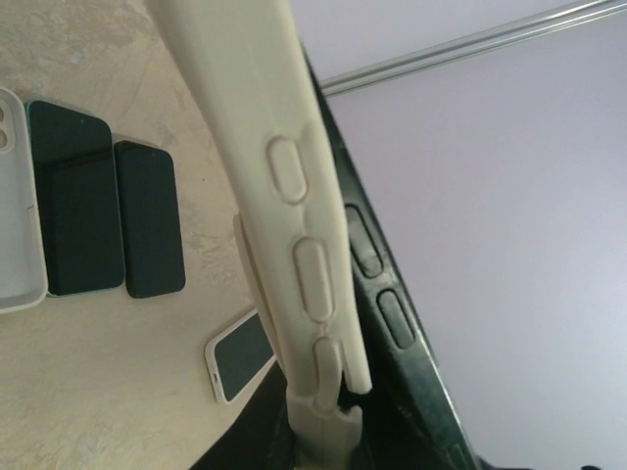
From the camera, how far is the surface at [54, 425]? (in mm) Answer: 264
Tell me how far into the scene the surface at [569, 272] sits, measured from the camera. (in mm) Answer: 675
When you look at this picture and think about how far things are from the camera, which would you say is nearer, the surface at [225, 227] or the surface at [26, 270]? Answer: surface at [26, 270]
How far from the surface at [24, 120] is the surface at [348, 337]? (in mm) Answer: 311
